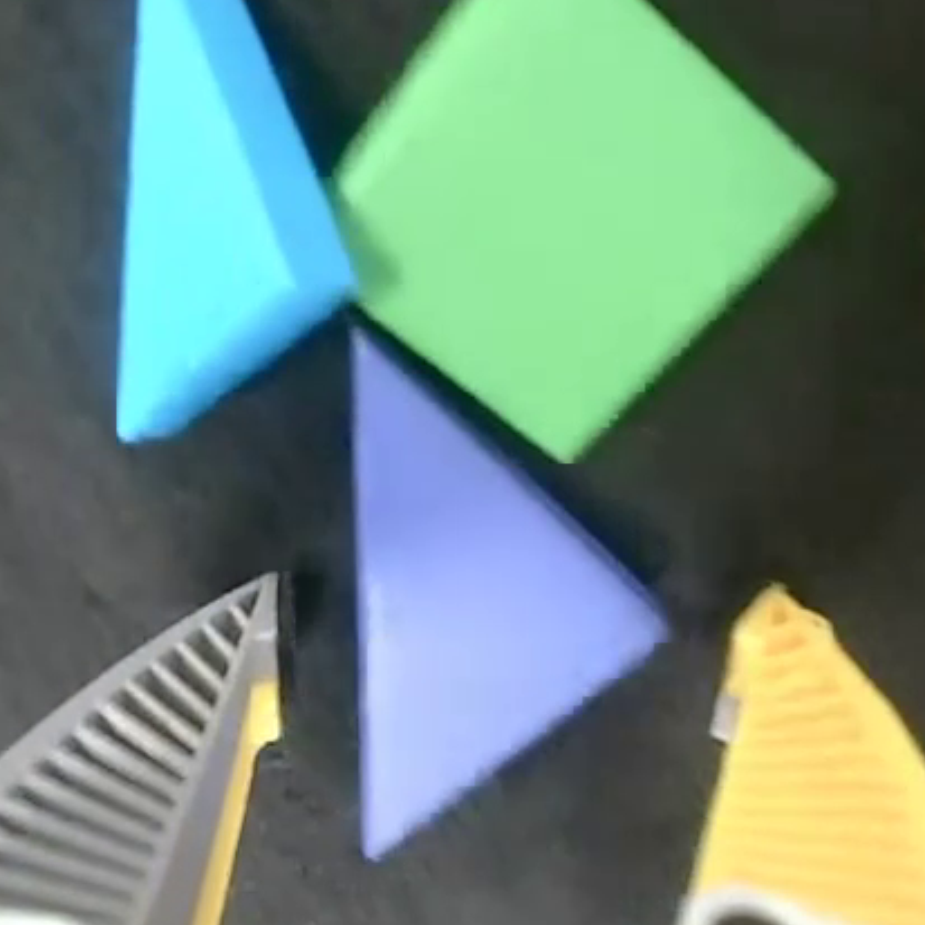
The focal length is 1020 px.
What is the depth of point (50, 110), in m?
0.10
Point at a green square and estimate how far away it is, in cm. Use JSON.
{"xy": [581, 182], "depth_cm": 9.3}
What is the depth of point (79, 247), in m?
0.11
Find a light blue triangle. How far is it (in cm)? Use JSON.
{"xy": [200, 220], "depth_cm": 9.1}
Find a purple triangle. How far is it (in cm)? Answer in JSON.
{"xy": [469, 623], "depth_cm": 11.2}
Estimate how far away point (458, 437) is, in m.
0.10
